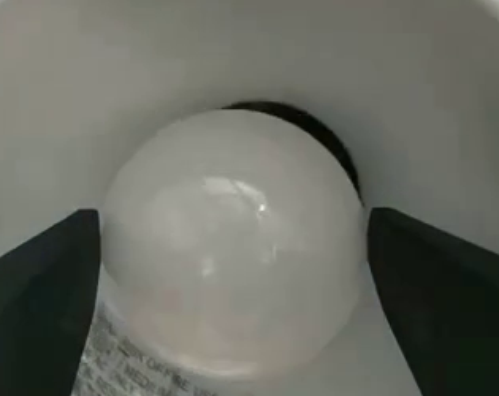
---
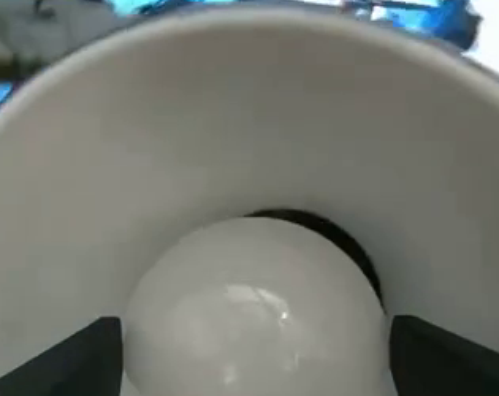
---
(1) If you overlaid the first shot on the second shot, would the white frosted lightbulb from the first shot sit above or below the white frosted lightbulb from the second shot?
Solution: above
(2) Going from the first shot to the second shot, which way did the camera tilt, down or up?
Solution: up
